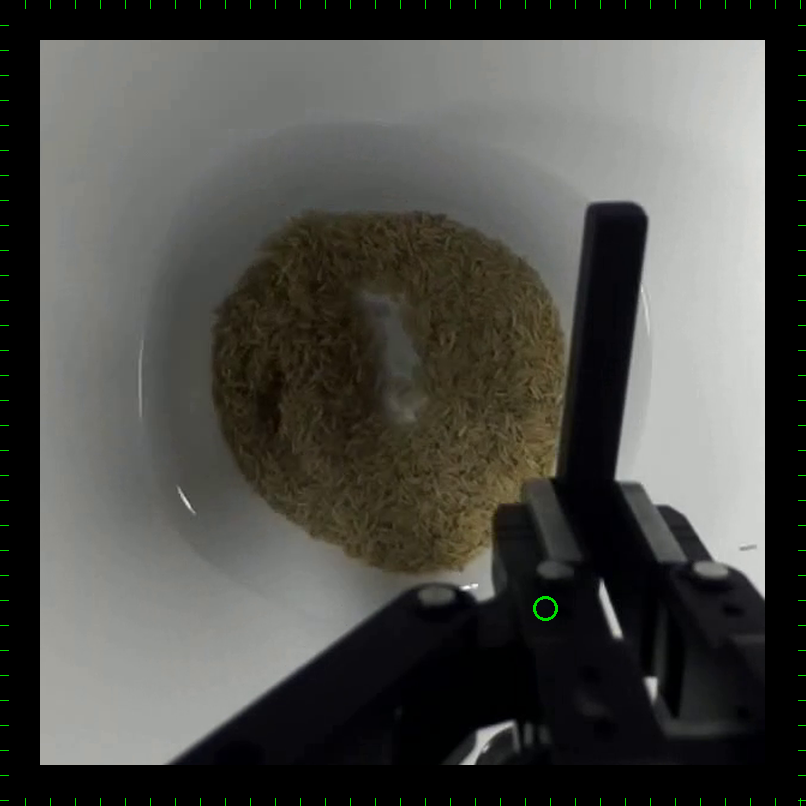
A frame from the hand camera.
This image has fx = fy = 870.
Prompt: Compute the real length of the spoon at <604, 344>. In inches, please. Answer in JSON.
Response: {"answer_in": 2.2}

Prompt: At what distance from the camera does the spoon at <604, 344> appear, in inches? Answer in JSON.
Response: {"answer_in": 6.3}

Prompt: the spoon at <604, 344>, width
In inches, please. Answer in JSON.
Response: {"answer_in": 0.4}

